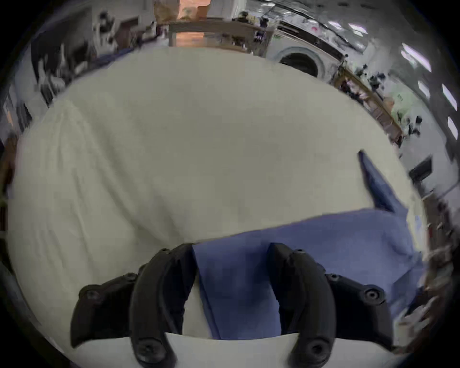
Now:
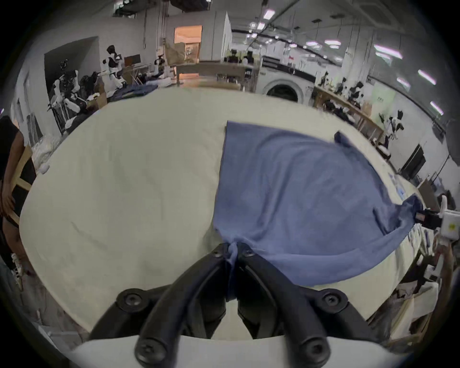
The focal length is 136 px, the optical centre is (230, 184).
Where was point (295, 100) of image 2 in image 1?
[314, 75]
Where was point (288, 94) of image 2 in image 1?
[305, 67]
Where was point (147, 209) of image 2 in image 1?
out of view
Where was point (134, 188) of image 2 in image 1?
out of view
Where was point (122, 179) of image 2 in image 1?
out of view
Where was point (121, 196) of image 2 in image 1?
out of view
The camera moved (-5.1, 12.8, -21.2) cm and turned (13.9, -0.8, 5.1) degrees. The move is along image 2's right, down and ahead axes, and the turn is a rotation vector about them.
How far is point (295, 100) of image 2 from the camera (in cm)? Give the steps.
In image 1: (314, 75)
Lens distortion: too large to triangulate
Depth ≈ 114.3 cm
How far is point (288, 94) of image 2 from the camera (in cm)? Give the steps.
In image 1: (305, 67)
Lens distortion: too large to triangulate
Depth ≈ 111.3 cm
